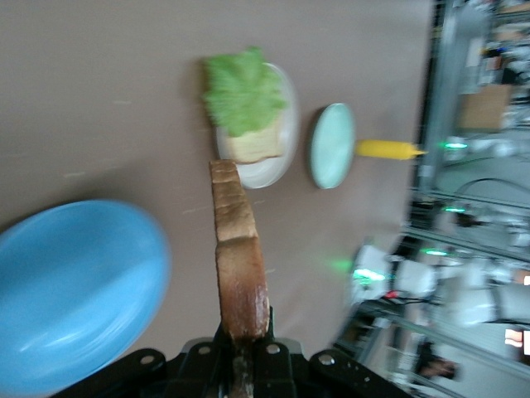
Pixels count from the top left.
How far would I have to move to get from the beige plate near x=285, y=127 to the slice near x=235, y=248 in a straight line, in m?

0.490 m

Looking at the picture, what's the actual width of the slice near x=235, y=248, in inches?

0.8 in

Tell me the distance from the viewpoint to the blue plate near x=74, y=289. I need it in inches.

13.5 in

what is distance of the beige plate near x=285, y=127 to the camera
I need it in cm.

60.1 cm

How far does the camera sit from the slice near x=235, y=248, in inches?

5.5 in

